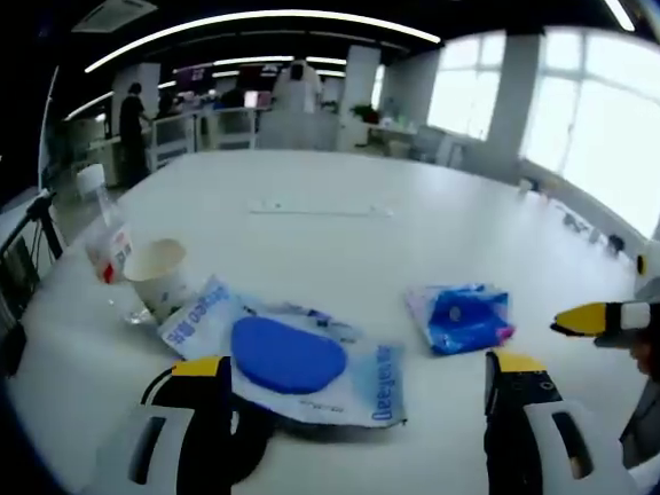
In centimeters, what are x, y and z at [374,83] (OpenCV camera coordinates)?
(92.2, -379.9, 461.1)

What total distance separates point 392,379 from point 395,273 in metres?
0.185

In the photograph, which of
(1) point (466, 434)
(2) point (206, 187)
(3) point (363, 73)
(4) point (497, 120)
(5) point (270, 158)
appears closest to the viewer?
(1) point (466, 434)

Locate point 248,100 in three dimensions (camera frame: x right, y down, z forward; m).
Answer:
(-1.148, -1.978, 2.721)

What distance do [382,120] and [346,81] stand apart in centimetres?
242.8

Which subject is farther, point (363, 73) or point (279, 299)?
point (363, 73)

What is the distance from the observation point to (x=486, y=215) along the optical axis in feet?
1.905

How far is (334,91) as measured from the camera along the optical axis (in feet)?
15.605

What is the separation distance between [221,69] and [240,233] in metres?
5.824

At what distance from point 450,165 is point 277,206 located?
2746mm

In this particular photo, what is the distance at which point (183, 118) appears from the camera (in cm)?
212.5

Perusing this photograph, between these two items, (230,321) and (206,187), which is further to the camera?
(206,187)

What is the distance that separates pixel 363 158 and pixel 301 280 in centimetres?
78.1

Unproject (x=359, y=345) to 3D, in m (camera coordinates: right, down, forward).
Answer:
(0.027, 0.095, 0.221)

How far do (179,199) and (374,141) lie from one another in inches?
163.28

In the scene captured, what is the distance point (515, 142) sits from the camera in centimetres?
198.2

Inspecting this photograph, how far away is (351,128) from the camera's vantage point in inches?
116.17

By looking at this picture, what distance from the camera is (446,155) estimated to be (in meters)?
2.586

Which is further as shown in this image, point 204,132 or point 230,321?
point 204,132

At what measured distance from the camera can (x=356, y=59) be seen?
4277 millimetres

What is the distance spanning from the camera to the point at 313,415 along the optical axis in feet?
0.464

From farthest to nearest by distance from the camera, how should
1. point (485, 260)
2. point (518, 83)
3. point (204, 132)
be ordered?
point (204, 132) > point (518, 83) > point (485, 260)

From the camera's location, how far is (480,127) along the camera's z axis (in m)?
2.525
